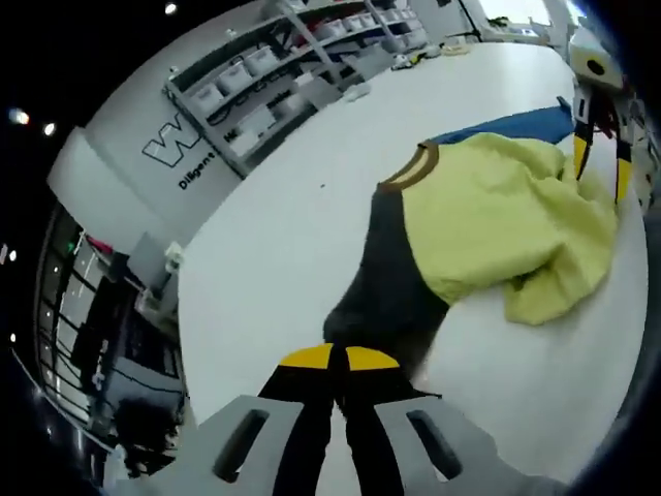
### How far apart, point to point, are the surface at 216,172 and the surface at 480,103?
approximately 2544 millimeters

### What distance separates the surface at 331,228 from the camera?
approximately 345 millimeters

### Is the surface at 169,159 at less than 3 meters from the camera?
yes

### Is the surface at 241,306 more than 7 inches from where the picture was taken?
yes

